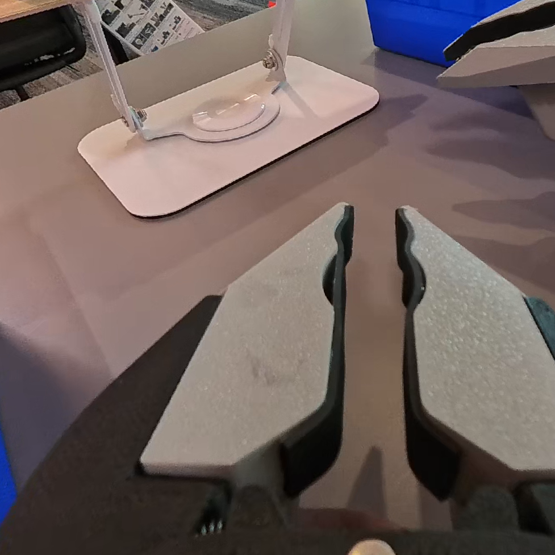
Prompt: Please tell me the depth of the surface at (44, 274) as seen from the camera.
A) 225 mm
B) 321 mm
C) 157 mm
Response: B

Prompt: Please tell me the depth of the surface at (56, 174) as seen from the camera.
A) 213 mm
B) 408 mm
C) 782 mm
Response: B

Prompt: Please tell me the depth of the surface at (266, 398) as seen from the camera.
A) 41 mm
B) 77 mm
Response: B

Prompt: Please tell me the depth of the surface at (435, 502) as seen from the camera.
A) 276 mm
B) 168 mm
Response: B

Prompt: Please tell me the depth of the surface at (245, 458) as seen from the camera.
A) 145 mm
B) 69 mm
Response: B

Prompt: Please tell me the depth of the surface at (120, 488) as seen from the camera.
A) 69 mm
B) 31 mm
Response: A

